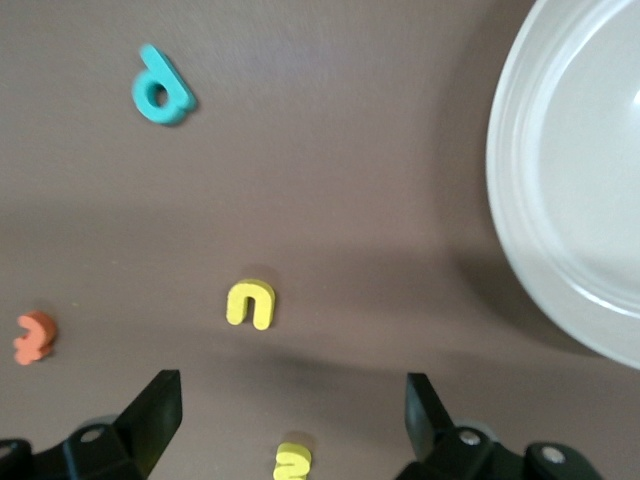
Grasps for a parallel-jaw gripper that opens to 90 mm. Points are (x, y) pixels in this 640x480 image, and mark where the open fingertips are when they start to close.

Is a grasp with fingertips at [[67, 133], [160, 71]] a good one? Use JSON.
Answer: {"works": false, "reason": "finger_hits_object"}

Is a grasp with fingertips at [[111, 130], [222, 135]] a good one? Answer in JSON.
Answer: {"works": false, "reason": "slips"}

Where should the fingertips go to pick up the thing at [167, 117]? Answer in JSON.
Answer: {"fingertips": [[127, 120], [196, 58]]}

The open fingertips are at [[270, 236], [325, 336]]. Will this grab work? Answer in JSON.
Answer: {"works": false, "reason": "misses"}

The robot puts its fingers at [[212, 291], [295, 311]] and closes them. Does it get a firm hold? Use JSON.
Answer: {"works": true}

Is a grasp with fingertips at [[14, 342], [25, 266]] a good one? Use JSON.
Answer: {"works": false, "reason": "slips"}

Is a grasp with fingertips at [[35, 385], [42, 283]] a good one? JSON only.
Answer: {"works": true}

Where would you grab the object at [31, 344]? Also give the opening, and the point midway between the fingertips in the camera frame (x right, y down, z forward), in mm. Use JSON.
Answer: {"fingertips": [[9, 325], [70, 348]], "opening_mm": 40, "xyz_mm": [-165, 56, 224]}

